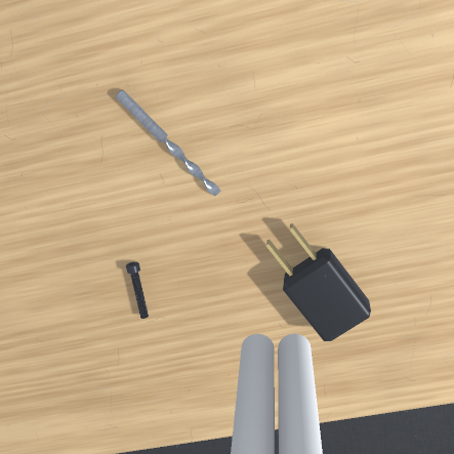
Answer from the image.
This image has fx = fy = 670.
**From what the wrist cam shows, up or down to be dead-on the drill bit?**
Up

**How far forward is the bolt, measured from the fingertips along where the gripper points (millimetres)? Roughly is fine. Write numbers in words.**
One hundred thirty-five millimetres

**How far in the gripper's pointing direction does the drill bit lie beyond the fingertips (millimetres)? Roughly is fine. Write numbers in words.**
One hundred thirty-two millimetres

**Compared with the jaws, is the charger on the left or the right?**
Right

